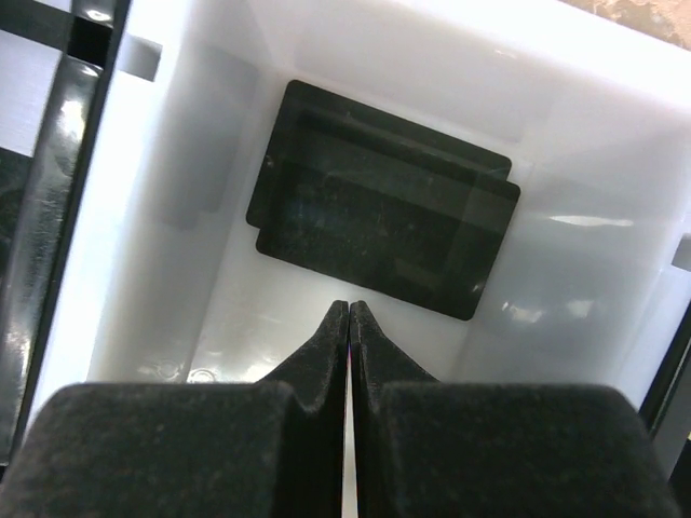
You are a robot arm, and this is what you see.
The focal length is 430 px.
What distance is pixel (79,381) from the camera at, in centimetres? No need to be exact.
Its depth is about 8 cm.

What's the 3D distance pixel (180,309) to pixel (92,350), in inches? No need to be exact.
About 2 in.

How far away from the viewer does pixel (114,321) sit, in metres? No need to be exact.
Looks like 0.09 m.

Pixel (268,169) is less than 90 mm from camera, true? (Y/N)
N

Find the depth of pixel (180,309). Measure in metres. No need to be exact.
Roughly 0.13 m from the viewpoint.

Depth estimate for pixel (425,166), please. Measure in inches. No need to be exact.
The camera is 6 in from pixel (425,166).

